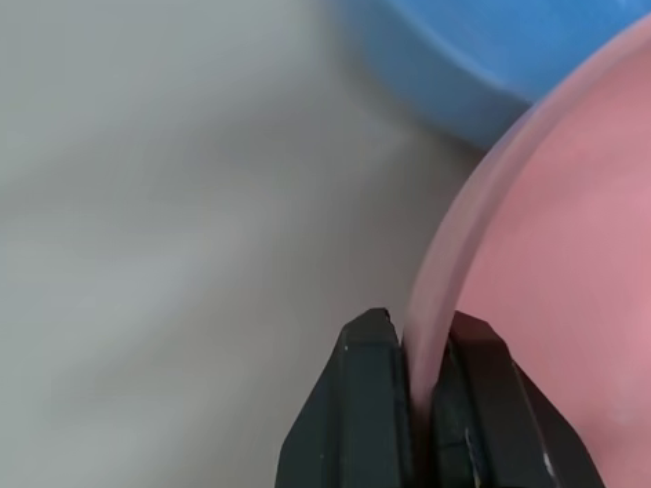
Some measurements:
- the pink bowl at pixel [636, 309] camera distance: 125 mm
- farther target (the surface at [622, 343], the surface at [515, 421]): the surface at [622, 343]
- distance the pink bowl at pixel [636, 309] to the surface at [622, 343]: 9 mm
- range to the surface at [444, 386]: 69 mm
